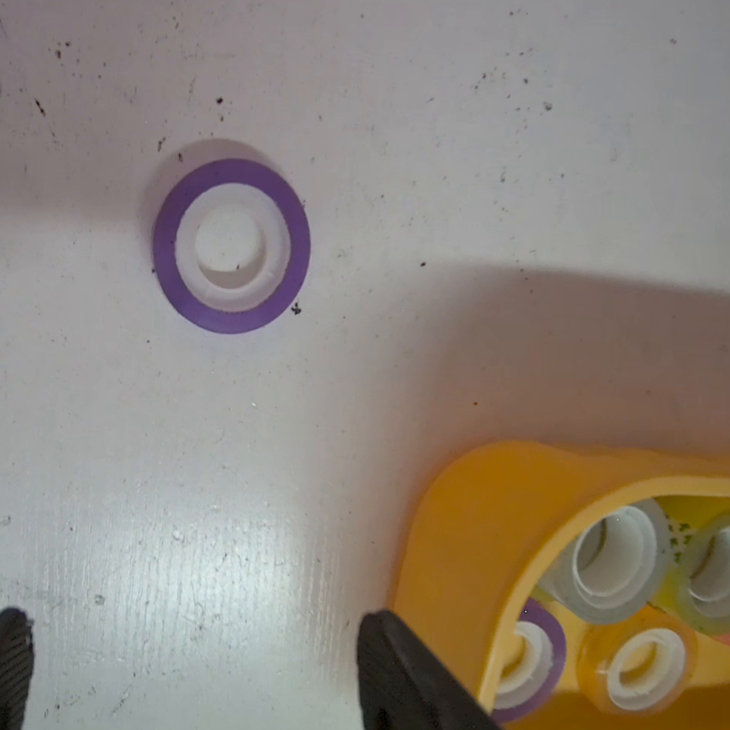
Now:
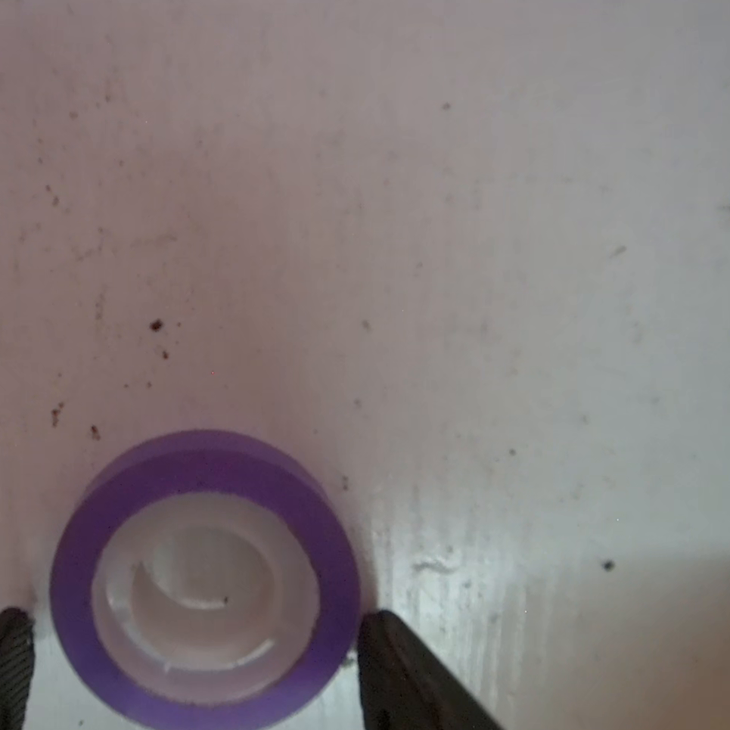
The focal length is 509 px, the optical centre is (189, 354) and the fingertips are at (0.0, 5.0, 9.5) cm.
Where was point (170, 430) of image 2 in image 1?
[220, 158]
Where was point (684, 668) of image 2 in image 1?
[455, 327]
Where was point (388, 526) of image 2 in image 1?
[323, 231]
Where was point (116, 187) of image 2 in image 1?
[208, 24]
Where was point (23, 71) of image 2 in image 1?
out of view
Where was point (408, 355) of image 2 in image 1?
[338, 137]
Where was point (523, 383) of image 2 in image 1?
[388, 160]
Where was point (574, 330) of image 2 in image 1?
[411, 136]
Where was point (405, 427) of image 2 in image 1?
[334, 176]
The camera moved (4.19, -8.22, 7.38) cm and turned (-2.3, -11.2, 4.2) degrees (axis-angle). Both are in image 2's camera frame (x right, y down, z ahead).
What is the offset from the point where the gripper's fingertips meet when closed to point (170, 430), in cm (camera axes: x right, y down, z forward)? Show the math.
Match in image 1: (220, 158)
Lens distortion: small, but non-square pixels can throw off triangulation
Estimated depth ~ 9.1 cm
Right of the camera = (x - centre x) * depth / focal length = (170 - 189) * 9.1 / 509 = -0.3 cm
Down from the camera = (y - centre y) * depth / focal length = (430 - 354) * 9.1 / 509 = 1.4 cm
From the fingertips = (right, down, depth) - fingertips = (-0.3, 1.4, 9.1) - (0.0, 5.0, 9.5) = (-0.3, -3.6, -0.4) cm
Would the fingertips close on that exact spot? no
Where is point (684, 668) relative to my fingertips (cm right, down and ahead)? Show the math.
Match in image 1: (455, 327)
Lens distortion: small
Without the rotation = (455, 327) rotated by (2.3, 11.2, -4.2) degrees = (595, 275)
Disparity in y = 275 - 668 = -393 px
Pixels from centre = 275 - 354 = -79 px
Depth = (focal length * move down - pixels from centre * move ahead) / disparity = (509 * (-8.22) - (-79) * 7.38) / (-393) = (-4183.98 - (-583.02)) / (-393) = -3600.96 / (-393) = 9.2 cm
Right of the camera ~ 9.0 cm
Down from the camera ~ 5.3 cm
From the fingertips = (right, down, depth) - fingertips = (9.0, 5.3, 9.2) - (0.0, 5.0, 9.5) = (9.0, 0.3, -0.3) cm
Would the fingertips close on that exact spot? no
